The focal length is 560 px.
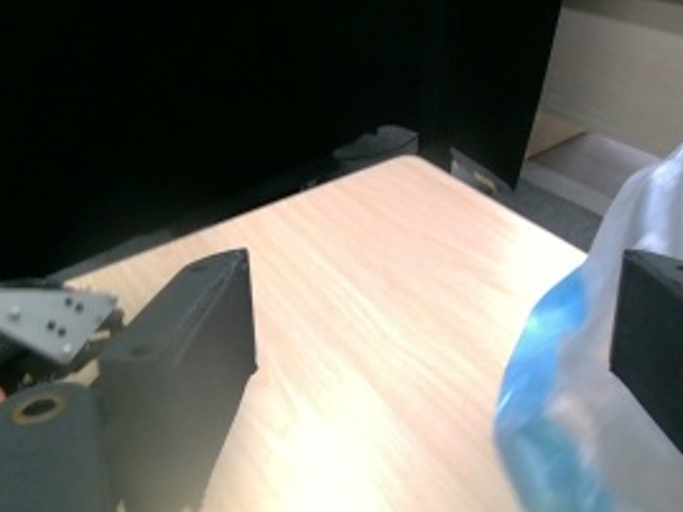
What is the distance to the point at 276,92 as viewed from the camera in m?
1.617

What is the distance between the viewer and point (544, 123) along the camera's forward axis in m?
2.082

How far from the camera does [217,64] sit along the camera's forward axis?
1458 mm

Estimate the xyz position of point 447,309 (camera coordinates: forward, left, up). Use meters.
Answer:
(0.515, -0.100, -0.050)

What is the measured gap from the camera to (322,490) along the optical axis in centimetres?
38.4

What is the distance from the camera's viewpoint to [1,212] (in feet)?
4.426

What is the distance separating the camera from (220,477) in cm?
39.9

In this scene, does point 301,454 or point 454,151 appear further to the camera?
point 454,151

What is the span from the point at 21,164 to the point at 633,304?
4.782ft

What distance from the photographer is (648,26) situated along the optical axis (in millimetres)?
1435

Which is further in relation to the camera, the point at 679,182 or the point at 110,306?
the point at 110,306

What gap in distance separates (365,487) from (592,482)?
27.6cm

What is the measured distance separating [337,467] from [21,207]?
4.122ft

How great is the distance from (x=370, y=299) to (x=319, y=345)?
74mm

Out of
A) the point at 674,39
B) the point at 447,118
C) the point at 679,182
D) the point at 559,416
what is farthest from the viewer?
the point at 447,118

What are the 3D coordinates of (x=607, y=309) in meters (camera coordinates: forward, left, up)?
(0.148, -0.074, -0.015)

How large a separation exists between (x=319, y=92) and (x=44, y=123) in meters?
0.762

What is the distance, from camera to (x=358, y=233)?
2.046 ft

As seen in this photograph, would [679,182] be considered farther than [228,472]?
No

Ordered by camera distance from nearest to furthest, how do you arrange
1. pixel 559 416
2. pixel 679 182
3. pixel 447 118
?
1. pixel 559 416
2. pixel 679 182
3. pixel 447 118

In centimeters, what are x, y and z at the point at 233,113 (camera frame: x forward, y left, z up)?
(156.9, 29.9, 39.9)

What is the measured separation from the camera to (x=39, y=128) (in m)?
1.290

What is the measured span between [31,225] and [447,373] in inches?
50.49
